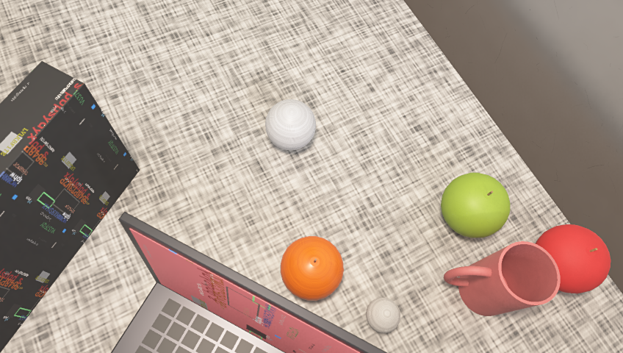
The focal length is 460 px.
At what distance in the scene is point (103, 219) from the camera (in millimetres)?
566

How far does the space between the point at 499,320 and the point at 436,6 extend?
54.8 cm

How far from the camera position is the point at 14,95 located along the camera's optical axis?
402 mm

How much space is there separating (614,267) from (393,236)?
1.251 ft

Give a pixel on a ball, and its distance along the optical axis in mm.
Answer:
(383,315), 513 mm

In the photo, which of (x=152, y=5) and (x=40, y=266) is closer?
(x=40, y=266)

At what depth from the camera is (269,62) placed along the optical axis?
2.223 feet

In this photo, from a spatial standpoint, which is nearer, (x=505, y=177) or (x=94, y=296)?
(x=94, y=296)

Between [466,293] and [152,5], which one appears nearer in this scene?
[466,293]

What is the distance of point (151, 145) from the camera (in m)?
0.610

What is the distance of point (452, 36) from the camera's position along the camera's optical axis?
0.816 metres

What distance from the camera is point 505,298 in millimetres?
479

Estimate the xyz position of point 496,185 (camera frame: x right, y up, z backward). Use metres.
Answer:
(0.222, -0.011, -0.551)

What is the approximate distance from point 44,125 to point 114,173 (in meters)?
0.151

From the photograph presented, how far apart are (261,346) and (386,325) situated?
14.2 centimetres

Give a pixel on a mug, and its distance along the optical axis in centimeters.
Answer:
(519, 274), 54.7 centimeters

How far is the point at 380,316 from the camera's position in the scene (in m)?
0.513

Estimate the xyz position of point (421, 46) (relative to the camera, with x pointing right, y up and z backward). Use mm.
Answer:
(171, 202, -715)

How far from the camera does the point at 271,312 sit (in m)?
0.378
